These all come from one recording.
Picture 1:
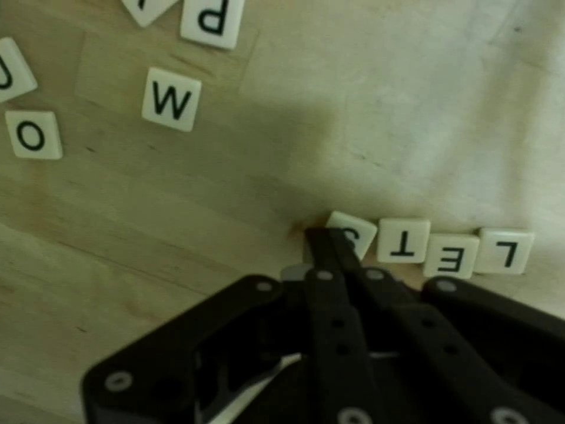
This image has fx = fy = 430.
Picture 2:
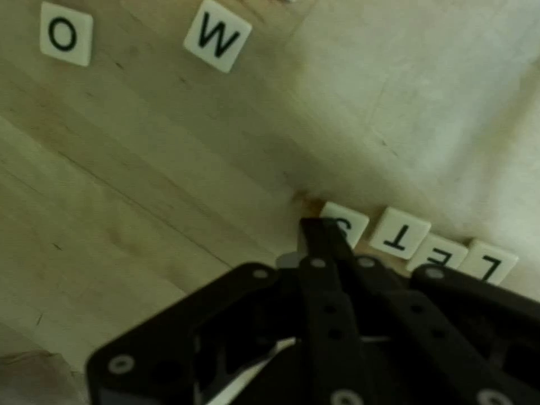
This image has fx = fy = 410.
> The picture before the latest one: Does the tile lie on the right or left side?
right
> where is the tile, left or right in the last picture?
right
